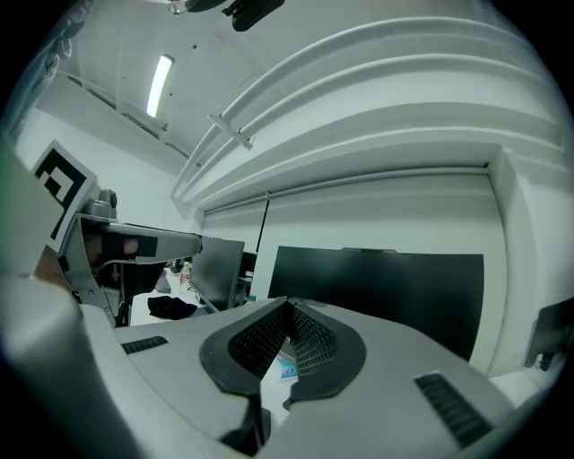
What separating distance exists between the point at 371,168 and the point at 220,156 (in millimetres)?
1317

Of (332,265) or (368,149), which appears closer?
(332,265)

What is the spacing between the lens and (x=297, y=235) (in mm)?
994

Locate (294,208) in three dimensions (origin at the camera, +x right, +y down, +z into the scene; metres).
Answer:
(0.054, -0.177, 1.092)

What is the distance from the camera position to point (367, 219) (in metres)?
0.735

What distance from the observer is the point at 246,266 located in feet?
4.023

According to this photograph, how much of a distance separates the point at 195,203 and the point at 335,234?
8.709 ft

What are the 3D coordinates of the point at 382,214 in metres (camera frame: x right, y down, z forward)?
(0.543, -0.090, 0.688)

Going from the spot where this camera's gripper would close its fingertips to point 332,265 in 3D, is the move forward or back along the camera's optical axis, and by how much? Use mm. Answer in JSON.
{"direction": "forward", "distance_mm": 205}

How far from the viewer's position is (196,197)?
219.2cm

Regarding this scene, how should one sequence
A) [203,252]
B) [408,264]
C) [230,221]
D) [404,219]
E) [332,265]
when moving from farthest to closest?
[230,221] → [203,252] → [404,219] → [332,265] → [408,264]

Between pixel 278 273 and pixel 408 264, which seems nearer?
pixel 408 264

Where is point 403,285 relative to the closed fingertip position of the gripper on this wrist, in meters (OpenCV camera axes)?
(0.232, 0.055, 0.101)

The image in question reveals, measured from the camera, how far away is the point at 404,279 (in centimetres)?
20.9

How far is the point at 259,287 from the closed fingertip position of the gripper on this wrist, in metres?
1.046

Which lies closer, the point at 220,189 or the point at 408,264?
the point at 408,264

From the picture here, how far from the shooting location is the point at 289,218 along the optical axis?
3.577 ft

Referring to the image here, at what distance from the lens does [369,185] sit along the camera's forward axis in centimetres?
78.1

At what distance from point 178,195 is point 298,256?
10.346ft

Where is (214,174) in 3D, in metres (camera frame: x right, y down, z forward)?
(-1.038, -0.794, 1.713)

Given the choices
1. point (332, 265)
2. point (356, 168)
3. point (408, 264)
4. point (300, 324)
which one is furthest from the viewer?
point (356, 168)

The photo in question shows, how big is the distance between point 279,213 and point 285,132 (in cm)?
69.1

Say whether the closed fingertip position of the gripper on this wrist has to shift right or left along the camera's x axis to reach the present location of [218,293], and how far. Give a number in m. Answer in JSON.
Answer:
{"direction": "left", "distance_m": 0.282}

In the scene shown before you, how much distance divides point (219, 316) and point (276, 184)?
3.852 ft

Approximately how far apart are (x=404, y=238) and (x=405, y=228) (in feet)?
0.196

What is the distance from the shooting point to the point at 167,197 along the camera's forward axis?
7.473 feet

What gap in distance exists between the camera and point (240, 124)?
168.7cm
